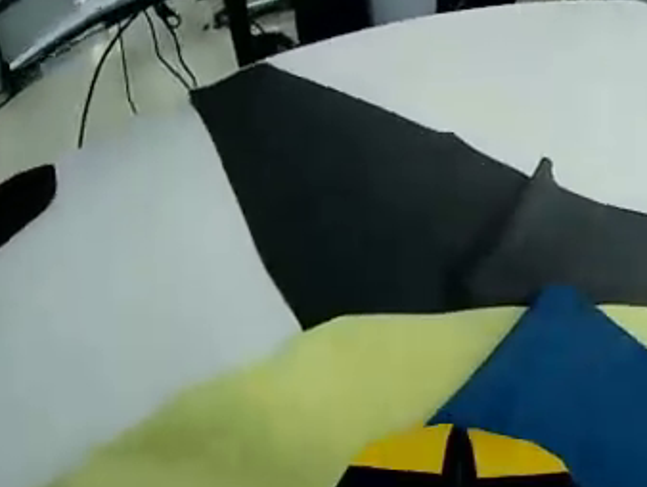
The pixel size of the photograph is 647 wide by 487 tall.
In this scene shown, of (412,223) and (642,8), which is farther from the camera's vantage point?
(642,8)

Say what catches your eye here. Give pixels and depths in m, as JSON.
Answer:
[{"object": "garment", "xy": [173, 464], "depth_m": 0.129}]

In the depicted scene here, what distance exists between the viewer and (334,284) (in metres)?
0.175

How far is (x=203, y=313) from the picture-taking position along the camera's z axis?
0.590ft

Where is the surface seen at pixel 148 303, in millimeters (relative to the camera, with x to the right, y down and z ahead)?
(-91, 29, 192)

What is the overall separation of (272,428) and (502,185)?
0.163 meters

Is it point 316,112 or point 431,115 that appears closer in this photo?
point 431,115

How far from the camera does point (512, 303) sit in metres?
0.145

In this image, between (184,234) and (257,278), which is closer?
(257,278)

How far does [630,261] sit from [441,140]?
5.33 inches

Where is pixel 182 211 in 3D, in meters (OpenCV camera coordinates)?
(-0.088, -0.019, 0.239)

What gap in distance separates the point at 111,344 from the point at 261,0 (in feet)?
14.022

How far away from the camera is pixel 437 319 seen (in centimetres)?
14.9

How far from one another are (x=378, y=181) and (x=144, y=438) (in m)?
0.173

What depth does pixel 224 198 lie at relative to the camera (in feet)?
0.786

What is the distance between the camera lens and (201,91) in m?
0.378

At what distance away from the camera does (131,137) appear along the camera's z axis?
1.121 ft

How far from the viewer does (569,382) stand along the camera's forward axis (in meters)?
0.114
